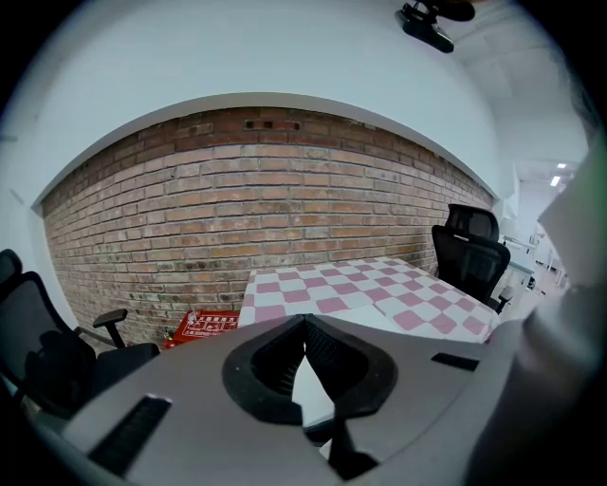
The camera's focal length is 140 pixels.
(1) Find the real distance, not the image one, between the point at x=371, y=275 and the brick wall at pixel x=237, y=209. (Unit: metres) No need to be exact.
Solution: It comes to 0.62 m.
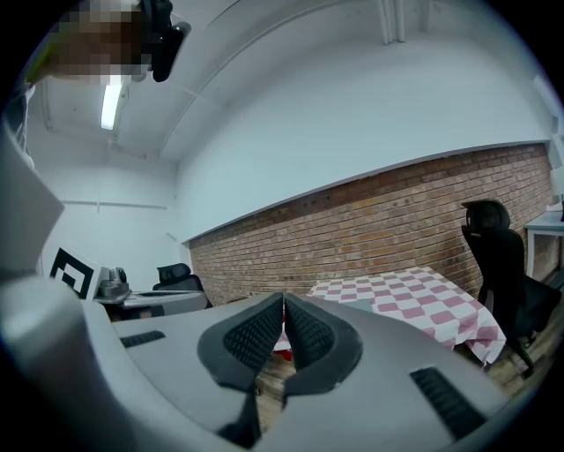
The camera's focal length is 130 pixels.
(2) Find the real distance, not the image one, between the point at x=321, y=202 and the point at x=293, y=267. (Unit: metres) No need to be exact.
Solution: It comes to 0.59 m.
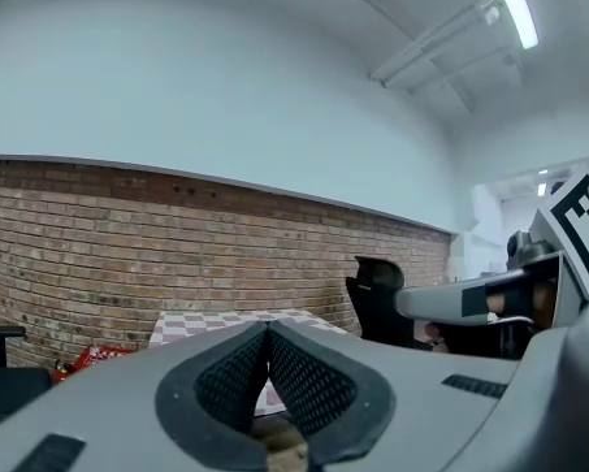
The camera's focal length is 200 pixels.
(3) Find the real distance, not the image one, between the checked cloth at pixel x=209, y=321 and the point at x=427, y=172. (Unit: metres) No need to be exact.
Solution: It comes to 2.43 m.
